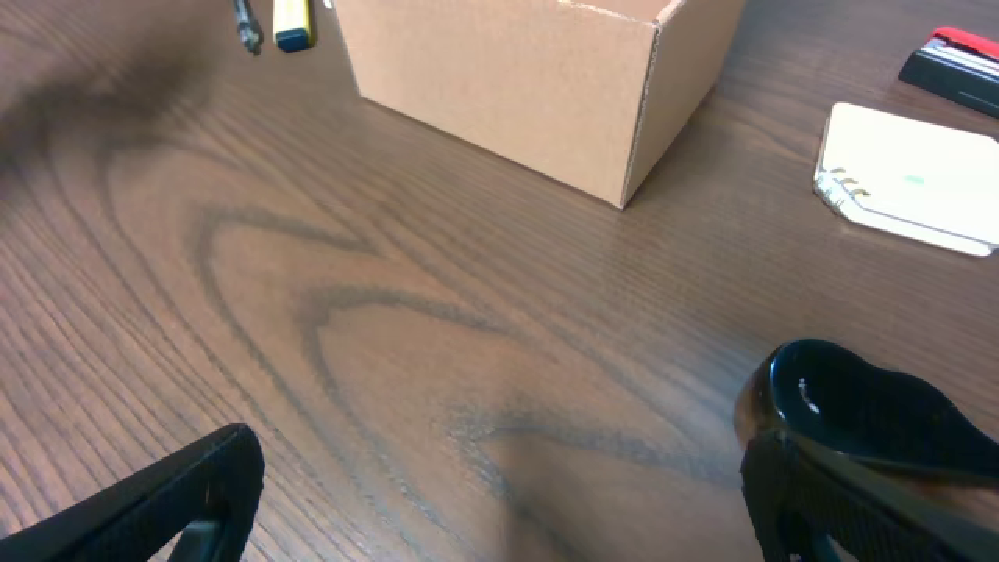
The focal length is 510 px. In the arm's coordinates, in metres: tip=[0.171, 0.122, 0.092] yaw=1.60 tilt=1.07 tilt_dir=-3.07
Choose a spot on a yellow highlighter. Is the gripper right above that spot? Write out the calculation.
Yellow highlighter: at (286, 22)
Spot straight below the gripper: (516, 551)
Gap right in the picture: about -0.161 m
Gap up in the picture: about 0.343 m
Picture right, in the arm's axes = (cos(yaw), sin(yaw)) = (cos(1.60), sin(1.60)) = (-0.029, 1.000)
Picture up, in the arm's axes = (-sin(yaw), cos(yaw)) = (-1.000, -0.029)
Move = gap right * picture right + gap up * picture up = -0.161 * (-0.029, 1.000) + 0.343 * (-1.000, -0.029) = (-0.338, -0.171) m
Goal = tip + move = (0.171, 0.122) + (-0.338, -0.171) = (-0.167, -0.049) m
Distance to move = sqrt((-0.338)^2 + (-0.171)^2) = 0.379 m
Lined up (within 0.02 m)? 0.379 >= 0.02, so no
